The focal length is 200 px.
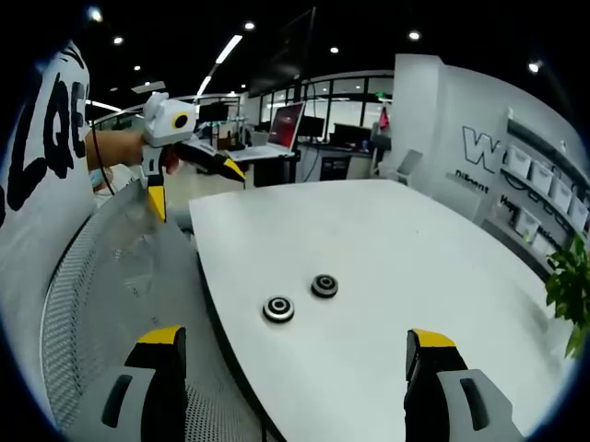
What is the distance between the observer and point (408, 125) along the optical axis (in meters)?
1.841

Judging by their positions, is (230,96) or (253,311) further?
(230,96)

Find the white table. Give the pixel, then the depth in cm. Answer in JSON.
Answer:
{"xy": [395, 230], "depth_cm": 52.8}

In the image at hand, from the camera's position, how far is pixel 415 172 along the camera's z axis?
1898mm

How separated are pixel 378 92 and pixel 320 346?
12.300ft

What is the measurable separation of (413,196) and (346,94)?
3.375 m

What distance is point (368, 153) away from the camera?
2.298m

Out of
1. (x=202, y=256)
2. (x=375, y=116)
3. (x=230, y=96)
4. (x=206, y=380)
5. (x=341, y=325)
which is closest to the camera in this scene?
(x=206, y=380)

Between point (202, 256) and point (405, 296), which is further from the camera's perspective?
point (202, 256)

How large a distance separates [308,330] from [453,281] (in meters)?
0.374

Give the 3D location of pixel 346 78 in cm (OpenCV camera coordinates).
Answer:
(96.3, -304.3, 280.6)

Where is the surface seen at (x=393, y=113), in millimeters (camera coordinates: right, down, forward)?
(1271, -1598, 1976)

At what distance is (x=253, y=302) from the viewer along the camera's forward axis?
0.915 ft

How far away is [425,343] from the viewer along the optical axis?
0.077 metres

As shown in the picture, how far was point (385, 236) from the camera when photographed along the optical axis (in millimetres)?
493

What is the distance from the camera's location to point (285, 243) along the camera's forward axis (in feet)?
1.372

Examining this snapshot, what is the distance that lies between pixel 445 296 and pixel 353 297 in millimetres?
219

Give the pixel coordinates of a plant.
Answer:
(570,288)

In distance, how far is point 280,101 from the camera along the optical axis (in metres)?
4.002
